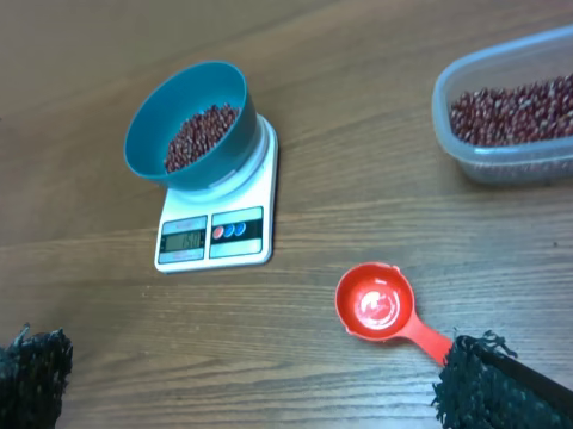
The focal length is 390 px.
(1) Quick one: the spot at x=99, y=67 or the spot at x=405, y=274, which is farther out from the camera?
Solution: I'd go with the spot at x=99, y=67.
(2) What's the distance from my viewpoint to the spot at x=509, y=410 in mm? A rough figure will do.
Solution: Roughly 77mm.
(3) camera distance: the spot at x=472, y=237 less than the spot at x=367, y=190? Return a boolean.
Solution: true
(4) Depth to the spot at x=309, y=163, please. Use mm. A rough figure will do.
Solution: Its depth is about 465mm.
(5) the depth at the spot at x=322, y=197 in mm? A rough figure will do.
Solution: 435mm.
